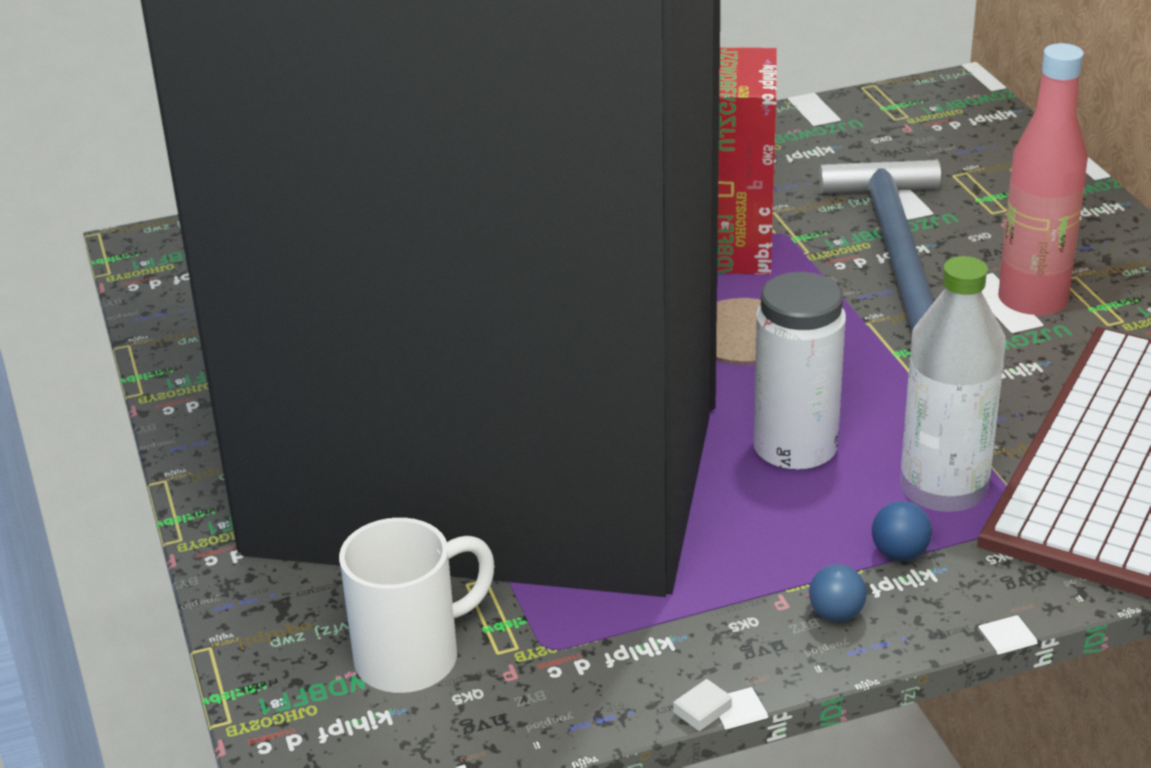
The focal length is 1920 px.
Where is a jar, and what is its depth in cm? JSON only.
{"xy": [798, 370], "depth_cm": 141.3}
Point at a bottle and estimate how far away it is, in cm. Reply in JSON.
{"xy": [953, 394], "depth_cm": 136.6}
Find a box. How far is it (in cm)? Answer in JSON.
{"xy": [746, 159], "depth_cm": 163.7}
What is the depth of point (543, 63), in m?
1.13
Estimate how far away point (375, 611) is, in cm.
125.4
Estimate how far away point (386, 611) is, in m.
1.25
